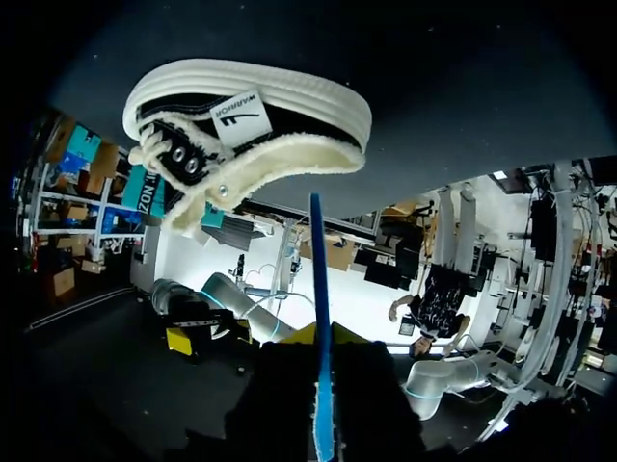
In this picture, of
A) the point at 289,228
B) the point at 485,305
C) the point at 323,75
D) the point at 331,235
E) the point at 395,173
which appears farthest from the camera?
the point at 485,305

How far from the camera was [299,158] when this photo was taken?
16.9 centimetres

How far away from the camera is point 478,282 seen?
8.806 feet

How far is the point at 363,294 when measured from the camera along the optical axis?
3.35m

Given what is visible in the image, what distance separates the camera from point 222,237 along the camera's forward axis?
2967 millimetres

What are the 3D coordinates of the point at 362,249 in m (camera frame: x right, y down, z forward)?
(0.645, 0.054, 3.102)

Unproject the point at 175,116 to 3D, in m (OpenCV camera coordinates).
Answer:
(-0.107, -0.096, 0.097)

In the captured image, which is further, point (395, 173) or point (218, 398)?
point (218, 398)

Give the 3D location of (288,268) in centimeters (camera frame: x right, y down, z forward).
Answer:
(-29.0, 19.4, 178.1)

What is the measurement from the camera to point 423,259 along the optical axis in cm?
257.6

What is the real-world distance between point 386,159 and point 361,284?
3.26 m

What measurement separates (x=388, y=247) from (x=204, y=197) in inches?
107.27

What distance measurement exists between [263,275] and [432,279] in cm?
255.8

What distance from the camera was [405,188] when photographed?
0.905 feet

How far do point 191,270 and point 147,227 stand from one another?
3.900 feet

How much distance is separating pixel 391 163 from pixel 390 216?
2117 mm

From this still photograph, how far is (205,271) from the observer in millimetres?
3148

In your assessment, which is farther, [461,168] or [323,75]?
[461,168]

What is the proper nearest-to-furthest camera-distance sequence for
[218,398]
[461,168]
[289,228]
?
[461,168], [289,228], [218,398]

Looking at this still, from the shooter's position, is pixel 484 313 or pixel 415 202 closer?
pixel 415 202

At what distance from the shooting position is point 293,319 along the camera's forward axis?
323.8 centimetres

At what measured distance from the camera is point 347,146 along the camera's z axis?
12.8 centimetres

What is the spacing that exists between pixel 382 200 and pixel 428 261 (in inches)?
102.29
